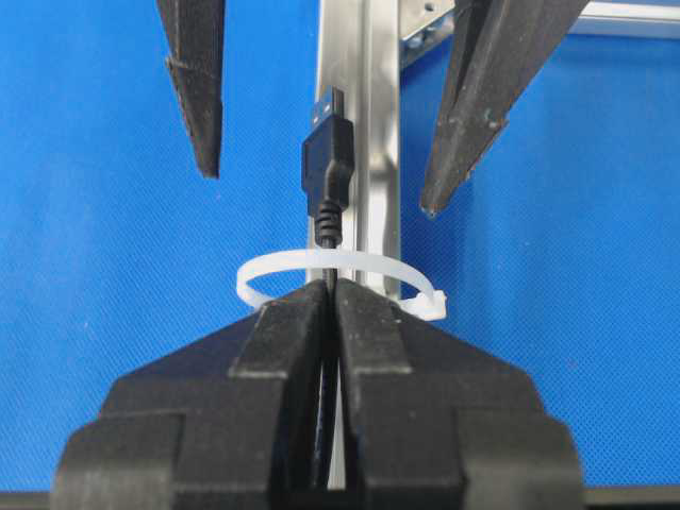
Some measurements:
- Please tell me the depth of the point at x=644, y=149 as seen from the camera.
- 26 cm
- Work out how far the silver frame bar located at x=367, y=107 is from the point at x=518, y=264.
- 8 cm
- What's the depth to the point at x=215, y=218?
- 25 cm
- How far are the point at x=660, y=184 and the point at x=344, y=84 from each other?
- 12 cm
- I need the actual distance from the point at x=633, y=210 to the point at x=644, y=149, not the on-screen one.
- 3 cm
